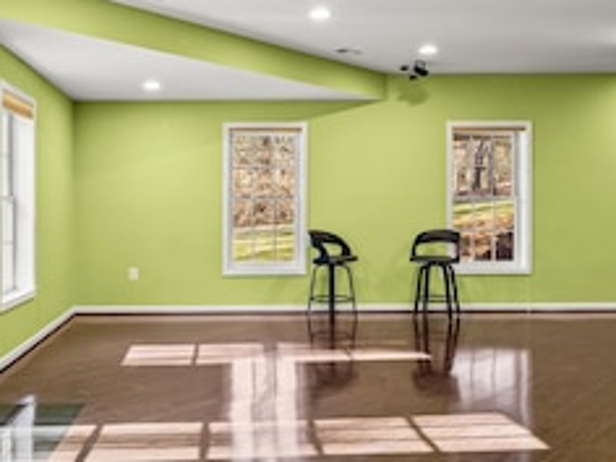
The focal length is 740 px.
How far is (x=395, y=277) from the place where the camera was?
831 cm

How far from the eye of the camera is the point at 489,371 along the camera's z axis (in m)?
5.51

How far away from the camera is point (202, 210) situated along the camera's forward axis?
7.93 m

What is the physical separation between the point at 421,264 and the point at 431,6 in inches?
121

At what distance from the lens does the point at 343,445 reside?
377 centimetres

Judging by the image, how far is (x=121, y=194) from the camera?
7.81 meters

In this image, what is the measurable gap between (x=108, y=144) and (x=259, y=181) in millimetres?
1706

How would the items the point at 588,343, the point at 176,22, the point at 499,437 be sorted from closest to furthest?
1. the point at 499,437
2. the point at 176,22
3. the point at 588,343

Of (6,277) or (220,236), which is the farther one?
(220,236)

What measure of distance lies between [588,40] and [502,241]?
2.56 meters

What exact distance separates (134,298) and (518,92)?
189 inches

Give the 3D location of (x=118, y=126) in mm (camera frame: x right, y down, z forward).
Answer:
(-2080, -1137, 7757)

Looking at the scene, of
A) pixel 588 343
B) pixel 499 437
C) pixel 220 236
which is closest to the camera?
pixel 499 437

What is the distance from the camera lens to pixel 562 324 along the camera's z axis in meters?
7.71

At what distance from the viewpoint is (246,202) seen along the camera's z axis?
8099 mm

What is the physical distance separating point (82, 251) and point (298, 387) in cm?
382

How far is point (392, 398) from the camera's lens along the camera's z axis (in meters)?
4.71

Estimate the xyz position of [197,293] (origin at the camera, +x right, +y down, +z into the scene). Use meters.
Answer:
(-1.25, 0.68, 8.00)

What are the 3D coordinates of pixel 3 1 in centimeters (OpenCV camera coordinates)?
(-191, -144, 436)

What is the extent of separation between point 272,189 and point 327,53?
169cm

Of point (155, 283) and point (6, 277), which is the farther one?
point (155, 283)

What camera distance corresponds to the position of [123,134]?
7.77 metres

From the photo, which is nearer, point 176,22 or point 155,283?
point 176,22
